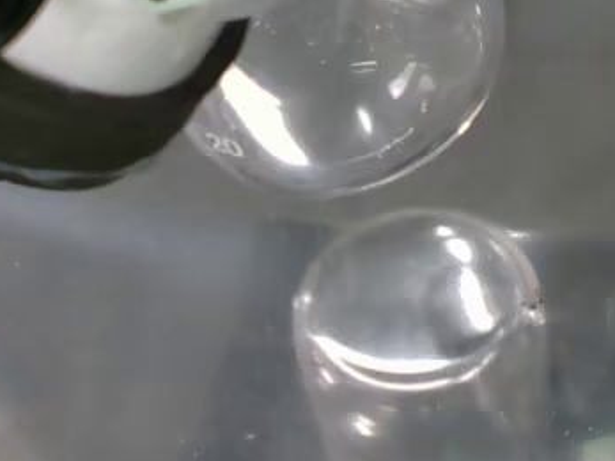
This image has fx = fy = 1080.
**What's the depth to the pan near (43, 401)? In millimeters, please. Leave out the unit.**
186

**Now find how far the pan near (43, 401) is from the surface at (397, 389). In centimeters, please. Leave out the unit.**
6.1

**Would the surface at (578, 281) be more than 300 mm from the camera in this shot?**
No

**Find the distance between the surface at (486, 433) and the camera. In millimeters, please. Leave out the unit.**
164

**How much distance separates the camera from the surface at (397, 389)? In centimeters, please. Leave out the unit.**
17.2

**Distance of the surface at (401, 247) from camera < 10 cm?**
No

